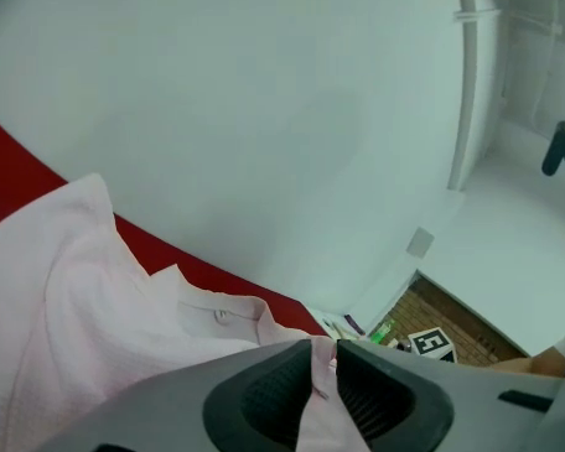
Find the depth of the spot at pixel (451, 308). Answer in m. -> About 0.980 m.
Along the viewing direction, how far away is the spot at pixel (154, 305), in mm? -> About 176 mm.
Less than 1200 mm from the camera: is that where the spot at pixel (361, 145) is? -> Yes.
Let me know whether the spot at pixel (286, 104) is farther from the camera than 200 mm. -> Yes.
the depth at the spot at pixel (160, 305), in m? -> About 0.182 m.
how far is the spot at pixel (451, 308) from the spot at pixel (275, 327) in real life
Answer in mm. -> About 1508 mm.
